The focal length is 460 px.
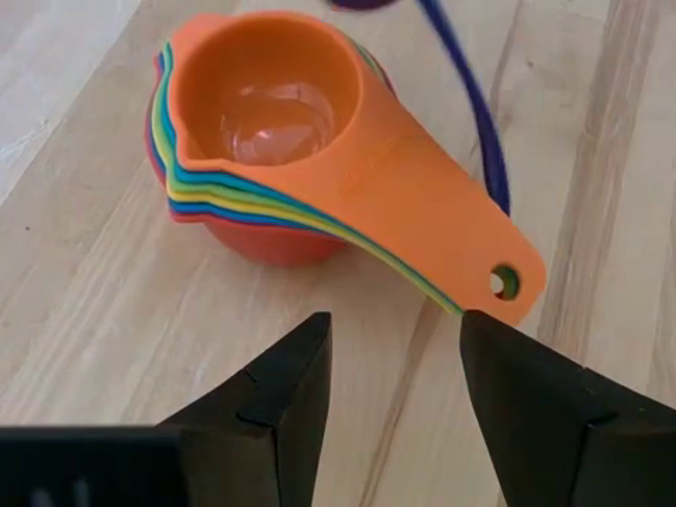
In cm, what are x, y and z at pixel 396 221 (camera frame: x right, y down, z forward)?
(1.6, -0.9, 12.3)

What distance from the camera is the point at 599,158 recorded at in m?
0.206

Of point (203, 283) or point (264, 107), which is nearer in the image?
point (264, 107)

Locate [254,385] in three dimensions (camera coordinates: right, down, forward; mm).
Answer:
(-13, 20, 69)

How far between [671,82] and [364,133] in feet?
0.628

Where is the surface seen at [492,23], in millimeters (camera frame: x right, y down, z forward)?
(81, -121, 235)

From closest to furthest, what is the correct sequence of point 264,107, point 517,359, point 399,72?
point 517,359 → point 264,107 → point 399,72

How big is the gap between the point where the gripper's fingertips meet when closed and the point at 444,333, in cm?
7.7

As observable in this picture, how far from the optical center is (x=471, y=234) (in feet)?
0.413

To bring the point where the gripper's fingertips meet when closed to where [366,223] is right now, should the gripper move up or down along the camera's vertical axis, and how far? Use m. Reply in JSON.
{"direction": "up", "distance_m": 0.028}

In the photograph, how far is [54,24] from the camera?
0.783 feet

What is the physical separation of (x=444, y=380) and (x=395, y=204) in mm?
84

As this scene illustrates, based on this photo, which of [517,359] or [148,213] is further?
[148,213]

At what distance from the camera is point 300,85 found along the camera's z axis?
0.499 feet

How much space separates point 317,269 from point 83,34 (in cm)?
17.5

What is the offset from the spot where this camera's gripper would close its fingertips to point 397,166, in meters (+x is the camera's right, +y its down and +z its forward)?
(0.002, -0.044, 0.019)

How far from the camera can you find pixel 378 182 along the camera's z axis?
0.126 meters

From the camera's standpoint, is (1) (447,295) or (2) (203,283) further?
(2) (203,283)

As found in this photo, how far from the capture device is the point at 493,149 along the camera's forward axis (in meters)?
0.209

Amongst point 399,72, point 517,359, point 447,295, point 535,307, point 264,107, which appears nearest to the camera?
point 517,359

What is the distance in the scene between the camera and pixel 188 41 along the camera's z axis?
145 millimetres

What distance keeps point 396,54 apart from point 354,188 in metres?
0.135

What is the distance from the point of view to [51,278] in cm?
19.2

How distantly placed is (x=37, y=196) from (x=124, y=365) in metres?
0.088

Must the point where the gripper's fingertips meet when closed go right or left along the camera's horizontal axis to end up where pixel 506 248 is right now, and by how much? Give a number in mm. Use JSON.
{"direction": "right", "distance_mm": 33}

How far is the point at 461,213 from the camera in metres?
0.127

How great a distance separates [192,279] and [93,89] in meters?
0.112
